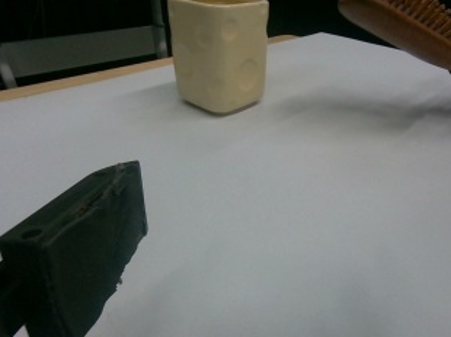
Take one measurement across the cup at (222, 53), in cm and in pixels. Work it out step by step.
Real span ≈ 10.0 cm
Edge pixels: (172, 53), (266, 53)
Span in pixels = 266 − 172 = 94 px
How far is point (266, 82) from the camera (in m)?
0.44
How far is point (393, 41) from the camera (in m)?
0.30
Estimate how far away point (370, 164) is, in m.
0.28
